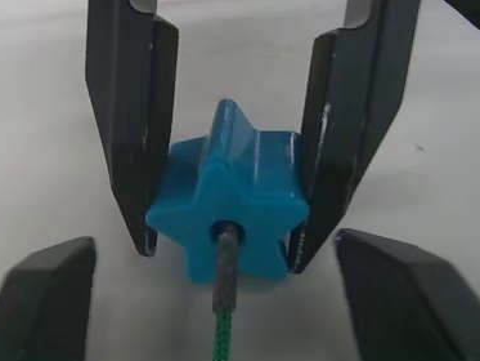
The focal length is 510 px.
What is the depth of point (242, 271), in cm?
11.3
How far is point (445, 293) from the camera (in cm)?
6.8
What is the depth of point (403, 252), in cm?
7.8
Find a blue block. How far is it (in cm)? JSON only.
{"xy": [236, 175], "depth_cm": 8.9}
